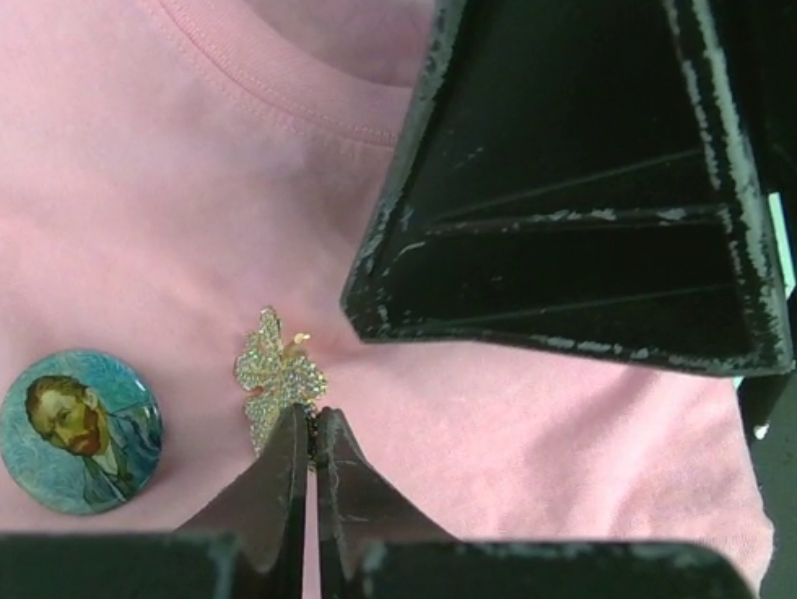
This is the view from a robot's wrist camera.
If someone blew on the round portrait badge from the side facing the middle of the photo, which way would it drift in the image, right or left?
left

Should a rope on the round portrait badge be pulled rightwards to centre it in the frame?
yes

